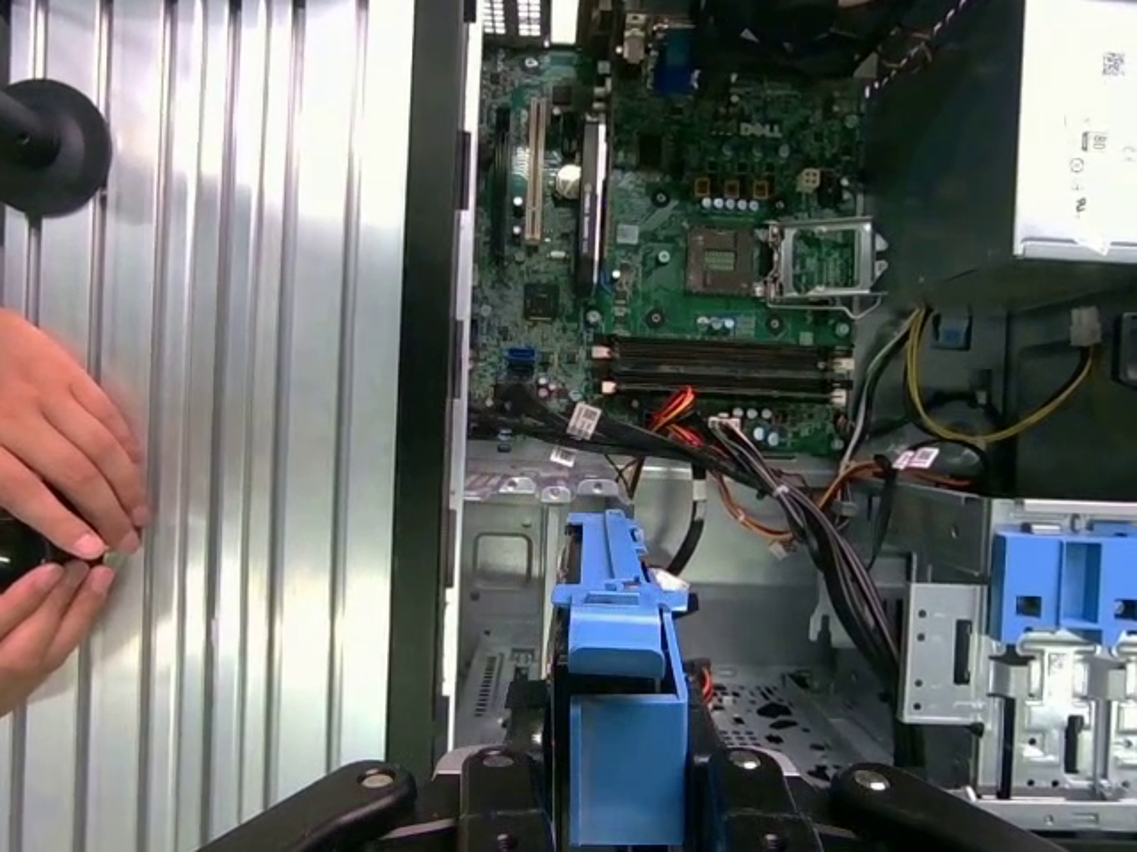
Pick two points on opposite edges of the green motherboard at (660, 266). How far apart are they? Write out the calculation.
Real span ≈ 20.6 cm
Edge pixels: (645, 413), (681, 79)
Span in the image = √((681 − 645)² + (413 − 79)²) = 336 px
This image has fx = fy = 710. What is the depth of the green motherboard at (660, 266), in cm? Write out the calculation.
Distance = focal length × real span ÷ span in the image = 710 × 20.6 ÷ 336 = 43.5 cm
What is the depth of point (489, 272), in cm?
43.0
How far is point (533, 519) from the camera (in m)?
0.446
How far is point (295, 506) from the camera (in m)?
0.446
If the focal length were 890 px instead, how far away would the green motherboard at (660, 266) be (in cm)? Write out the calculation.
Distance = focal length × real span ÷ span in the image = 890 × 20.6 ÷ 336 = 54.6 cm
